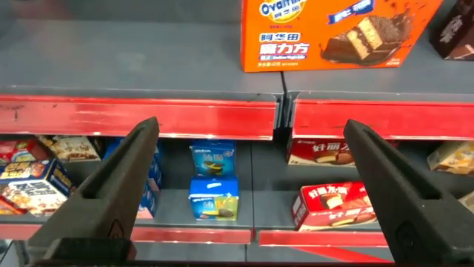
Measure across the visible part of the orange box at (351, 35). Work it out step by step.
Physical size ≈ 18.3 cm
Endpoints: (241, 35), (419, 35)
Size in the image = 419 - 241 = 178 px
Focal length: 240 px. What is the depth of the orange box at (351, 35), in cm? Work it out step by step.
Depth = focal length × physical size / size in the image = 240 × 18.3 / 178 = 24.7 cm
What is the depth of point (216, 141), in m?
0.558
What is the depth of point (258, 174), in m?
0.657
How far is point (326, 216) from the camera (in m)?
0.504
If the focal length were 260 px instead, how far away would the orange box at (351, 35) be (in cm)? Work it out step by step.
Depth = focal length × physical size / size in the image = 260 × 18.3 / 178 = 26.7 cm
